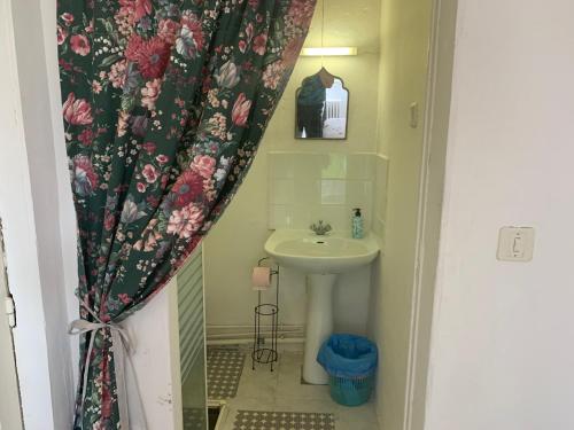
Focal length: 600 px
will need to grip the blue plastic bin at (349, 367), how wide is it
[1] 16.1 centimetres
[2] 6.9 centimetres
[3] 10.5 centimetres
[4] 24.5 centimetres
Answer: 4
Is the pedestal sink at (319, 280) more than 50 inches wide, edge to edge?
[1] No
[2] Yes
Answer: 1
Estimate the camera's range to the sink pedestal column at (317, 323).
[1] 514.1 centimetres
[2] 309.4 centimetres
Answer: 2
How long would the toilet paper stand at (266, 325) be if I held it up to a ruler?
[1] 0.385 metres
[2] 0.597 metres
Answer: 2
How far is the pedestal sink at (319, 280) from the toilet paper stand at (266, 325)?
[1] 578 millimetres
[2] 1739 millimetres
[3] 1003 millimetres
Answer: 1
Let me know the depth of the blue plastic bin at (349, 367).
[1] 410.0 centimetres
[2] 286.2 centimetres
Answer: 2
